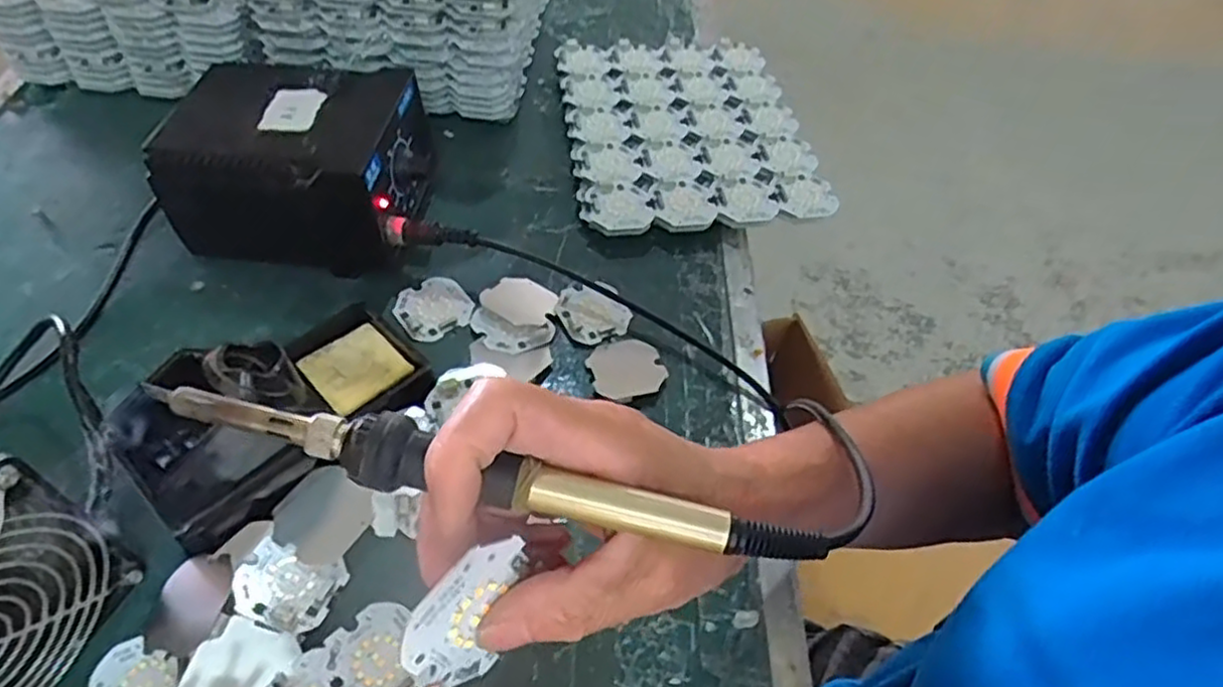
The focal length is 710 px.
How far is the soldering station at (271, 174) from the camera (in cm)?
47.9
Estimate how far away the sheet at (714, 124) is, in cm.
58.8
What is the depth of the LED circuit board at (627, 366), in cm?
44.9
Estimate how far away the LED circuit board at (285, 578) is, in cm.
34.2
